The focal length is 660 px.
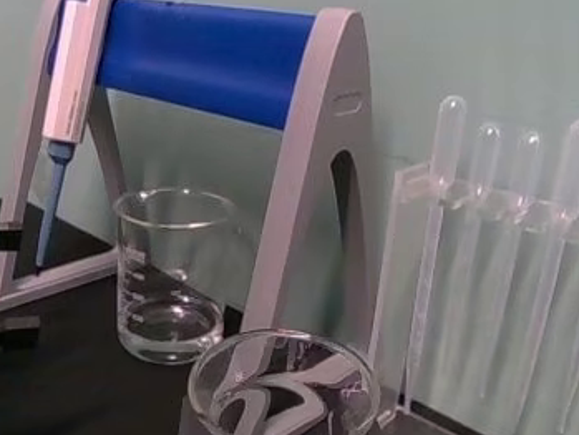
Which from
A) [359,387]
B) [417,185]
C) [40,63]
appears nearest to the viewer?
[359,387]

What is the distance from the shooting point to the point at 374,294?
1.563 ft

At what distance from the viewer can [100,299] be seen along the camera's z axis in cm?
58.8

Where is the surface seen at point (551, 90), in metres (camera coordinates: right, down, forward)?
(0.151, -0.073, 0.385)

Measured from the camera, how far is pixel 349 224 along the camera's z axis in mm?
440

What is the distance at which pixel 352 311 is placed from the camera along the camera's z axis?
0.49 meters

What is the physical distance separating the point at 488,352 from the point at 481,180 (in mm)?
137

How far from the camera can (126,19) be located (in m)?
0.47

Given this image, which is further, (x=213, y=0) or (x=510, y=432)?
(x=213, y=0)

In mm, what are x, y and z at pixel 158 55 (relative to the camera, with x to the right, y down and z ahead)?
(-91, -112, 447)

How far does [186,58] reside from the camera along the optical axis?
43.0 cm

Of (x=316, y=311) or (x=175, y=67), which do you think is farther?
(x=316, y=311)

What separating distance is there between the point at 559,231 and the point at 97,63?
33.5 centimetres

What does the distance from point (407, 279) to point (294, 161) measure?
0.11 metres

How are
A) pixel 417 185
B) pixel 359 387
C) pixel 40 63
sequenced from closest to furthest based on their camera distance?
pixel 359 387 → pixel 417 185 → pixel 40 63

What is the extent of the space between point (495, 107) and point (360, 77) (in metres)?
0.09

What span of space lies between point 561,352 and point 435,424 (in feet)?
0.36

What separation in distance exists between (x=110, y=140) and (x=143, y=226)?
0.17 meters

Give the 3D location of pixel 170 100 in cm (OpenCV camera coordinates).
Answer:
(-8.2, -8.0, 44.0)

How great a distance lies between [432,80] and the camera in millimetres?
431

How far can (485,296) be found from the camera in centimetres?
43.5

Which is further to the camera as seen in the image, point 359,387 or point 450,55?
point 450,55

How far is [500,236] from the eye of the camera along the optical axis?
0.42 metres
